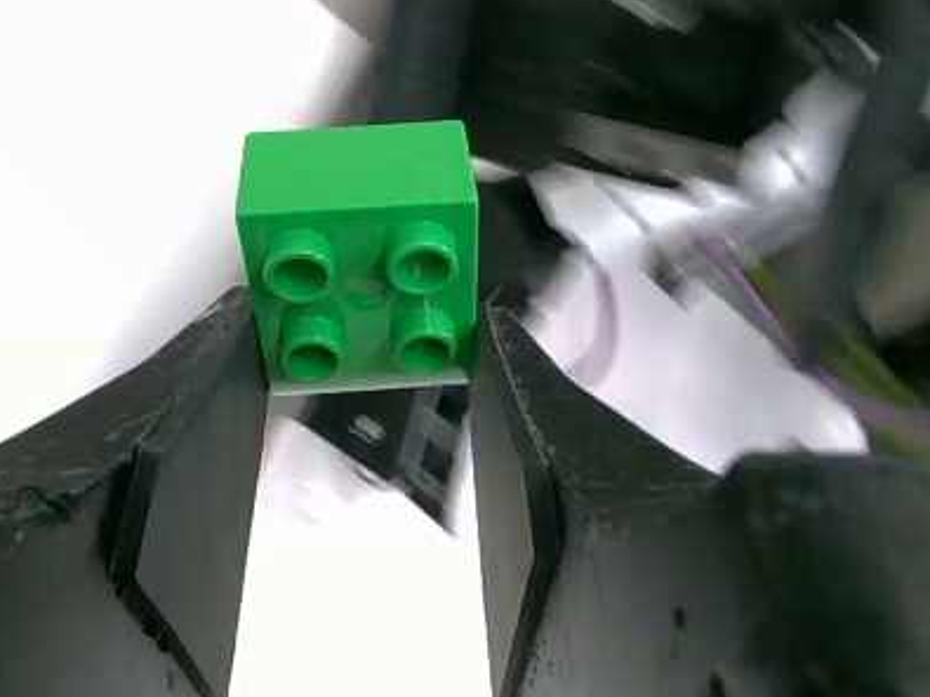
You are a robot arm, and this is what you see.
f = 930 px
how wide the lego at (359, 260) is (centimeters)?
Best guess: 3.3 centimeters.

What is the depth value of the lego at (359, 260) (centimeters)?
Roughly 13.2 centimeters from the viewpoint.

